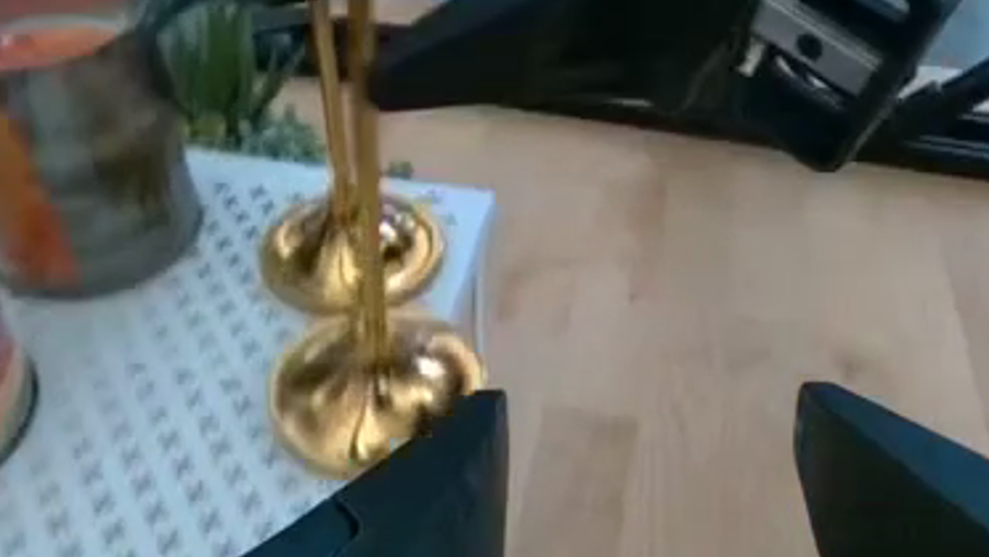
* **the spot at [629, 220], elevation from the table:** 0.0 centimetres.
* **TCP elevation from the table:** 26.3 centimetres.
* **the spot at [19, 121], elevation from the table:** 20.6 centimetres.
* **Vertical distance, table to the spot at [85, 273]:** 14.7 centimetres.
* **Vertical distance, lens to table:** 34.9 centimetres.
